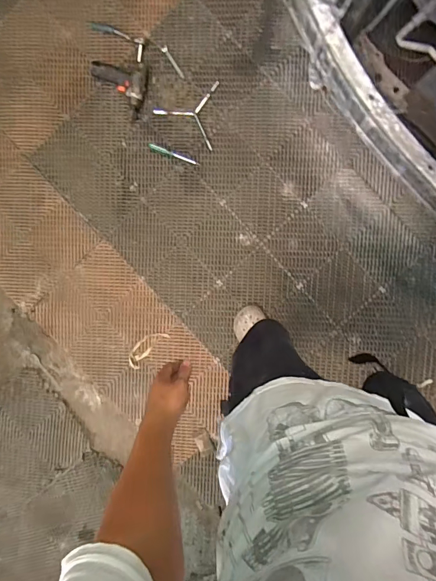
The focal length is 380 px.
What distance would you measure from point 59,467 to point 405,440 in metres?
1.464

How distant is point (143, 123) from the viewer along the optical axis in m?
1.322

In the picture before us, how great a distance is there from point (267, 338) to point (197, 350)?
0.633 metres

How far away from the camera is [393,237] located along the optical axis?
131.2 centimetres

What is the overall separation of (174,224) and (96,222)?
283 mm

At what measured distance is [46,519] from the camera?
145.8 cm

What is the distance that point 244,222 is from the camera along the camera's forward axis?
4.407 feet

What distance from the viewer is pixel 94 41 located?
1.310m

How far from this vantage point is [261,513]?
0.333 meters

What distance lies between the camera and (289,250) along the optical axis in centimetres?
134.0

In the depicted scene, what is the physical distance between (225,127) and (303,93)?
282mm

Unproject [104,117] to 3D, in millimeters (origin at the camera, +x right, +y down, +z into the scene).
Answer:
(-395, -605, 1339)

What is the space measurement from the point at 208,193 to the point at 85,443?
40.39 inches

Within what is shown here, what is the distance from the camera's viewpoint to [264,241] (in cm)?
134.2

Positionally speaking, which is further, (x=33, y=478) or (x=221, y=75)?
(x=33, y=478)

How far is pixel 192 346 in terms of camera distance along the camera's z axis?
138.5 centimetres

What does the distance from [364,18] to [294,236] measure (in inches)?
24.69

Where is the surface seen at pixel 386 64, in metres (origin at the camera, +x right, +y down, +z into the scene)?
(0.465, -0.627, 1.063)

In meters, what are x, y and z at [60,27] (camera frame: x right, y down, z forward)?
(-0.535, -0.894, 1.304)

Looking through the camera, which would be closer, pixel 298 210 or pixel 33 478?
pixel 298 210
